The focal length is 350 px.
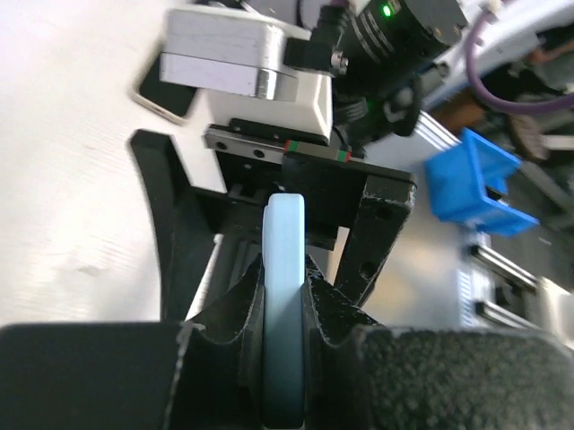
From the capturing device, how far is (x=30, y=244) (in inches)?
12.30

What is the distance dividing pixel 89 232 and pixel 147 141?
0.227m

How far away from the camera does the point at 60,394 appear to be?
3.0 cm

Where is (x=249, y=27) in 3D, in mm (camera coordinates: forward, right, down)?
(110, -12, -61)

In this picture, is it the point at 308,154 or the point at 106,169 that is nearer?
the point at 308,154

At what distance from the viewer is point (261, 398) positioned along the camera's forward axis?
93mm

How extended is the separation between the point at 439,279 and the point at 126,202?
0.561 meters

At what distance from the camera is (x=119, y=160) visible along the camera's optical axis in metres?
0.383

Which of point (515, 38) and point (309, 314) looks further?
point (515, 38)

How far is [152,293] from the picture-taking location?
361 mm

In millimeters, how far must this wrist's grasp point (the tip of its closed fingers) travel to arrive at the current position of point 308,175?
45

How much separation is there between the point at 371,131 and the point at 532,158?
6.233ft

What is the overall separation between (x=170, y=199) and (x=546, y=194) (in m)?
4.052

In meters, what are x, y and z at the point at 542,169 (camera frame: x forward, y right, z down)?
(3.146, 2.288, -0.462)

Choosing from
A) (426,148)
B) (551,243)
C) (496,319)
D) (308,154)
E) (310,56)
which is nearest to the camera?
(310,56)

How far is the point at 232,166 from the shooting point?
0.644 feet

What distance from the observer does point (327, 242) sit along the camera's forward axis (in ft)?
0.748

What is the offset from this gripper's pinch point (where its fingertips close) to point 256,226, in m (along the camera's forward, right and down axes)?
(0.077, -0.019, -0.014)

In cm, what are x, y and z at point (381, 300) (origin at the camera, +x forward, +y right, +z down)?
(55.4, 14.6, 12.6)

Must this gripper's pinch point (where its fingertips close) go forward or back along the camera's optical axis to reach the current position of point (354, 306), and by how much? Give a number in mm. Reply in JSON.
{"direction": "back", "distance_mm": 60}

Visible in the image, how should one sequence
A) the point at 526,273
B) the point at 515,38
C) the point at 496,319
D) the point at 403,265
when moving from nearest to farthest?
the point at 515,38 → the point at 403,265 → the point at 496,319 → the point at 526,273

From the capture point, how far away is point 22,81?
0.350 metres

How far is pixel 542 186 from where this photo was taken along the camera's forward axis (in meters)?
3.255

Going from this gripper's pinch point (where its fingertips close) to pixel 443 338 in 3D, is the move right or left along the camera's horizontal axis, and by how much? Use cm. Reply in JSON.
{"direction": "right", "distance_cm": 1.6}

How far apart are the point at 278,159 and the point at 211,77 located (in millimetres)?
62

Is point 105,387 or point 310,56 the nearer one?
point 105,387

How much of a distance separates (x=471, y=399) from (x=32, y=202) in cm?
39.0
